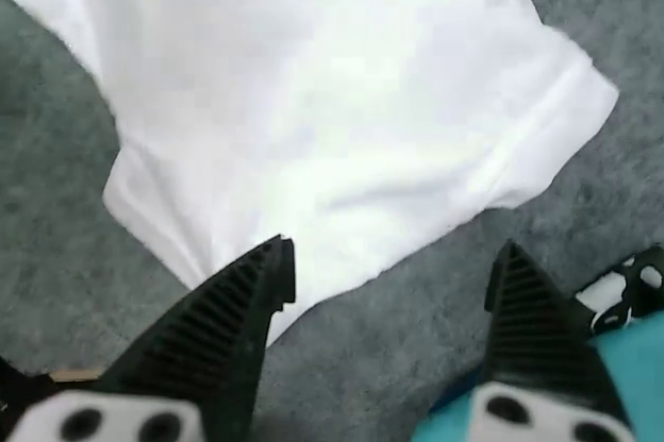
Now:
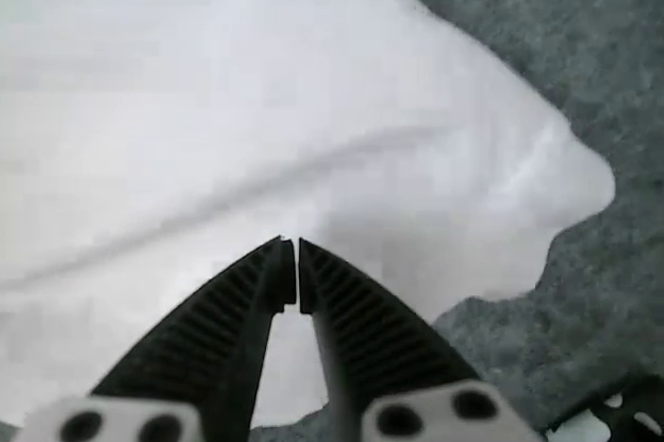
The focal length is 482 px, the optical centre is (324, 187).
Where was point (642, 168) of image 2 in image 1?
[658, 84]
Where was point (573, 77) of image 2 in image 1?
[624, 14]
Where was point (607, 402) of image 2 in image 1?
[623, 263]
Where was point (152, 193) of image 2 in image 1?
[342, 62]
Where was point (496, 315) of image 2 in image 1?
[554, 187]
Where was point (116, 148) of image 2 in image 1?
[327, 24]
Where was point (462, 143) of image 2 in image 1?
[553, 51]
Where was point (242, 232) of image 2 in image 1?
[395, 100]
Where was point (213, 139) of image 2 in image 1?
[395, 26]
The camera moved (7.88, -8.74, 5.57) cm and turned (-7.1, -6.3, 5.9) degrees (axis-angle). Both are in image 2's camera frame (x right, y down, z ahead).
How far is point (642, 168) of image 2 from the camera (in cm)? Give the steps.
Same point in image 1: (658, 84)
Lens distortion: small
Without the rotation = (658, 84) rotated by (7.1, 6.3, -5.9) degrees = (742, -35)
Shift in y = -35 − 168 = -203 px
Pixels from centre = -35 − 187 = -222 px
Depth = (focal length × move down − pixels from centre × move ahead) ÷ shift = (482 × (-8.74) − (-222) × 5.57) ÷ (-203) = (-4212.68 − (-1236.54)) ÷ (-203) = -2976.14 ÷ (-203) = 14.7 cm
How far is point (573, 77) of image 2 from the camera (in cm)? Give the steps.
Same point in image 1: (624, 14)
Lens distortion: small
Without the rotation = (624, 14) rotated by (7.1, 6.3, -5.9) degrees = (699, -113)
Shift in y = -113 − 77 = -190 px
Pixels from centre = -113 − 187 = -300 px
Depth = (focal length × move down − pixels from centre × move ahead) ÷ shift = (482 × (-8.74) − (-300) × 5.57) ÷ (-190) = (-4212.68 − (-1671)) ÷ (-190) = -2541.68 ÷ (-190) = 13.4 cm
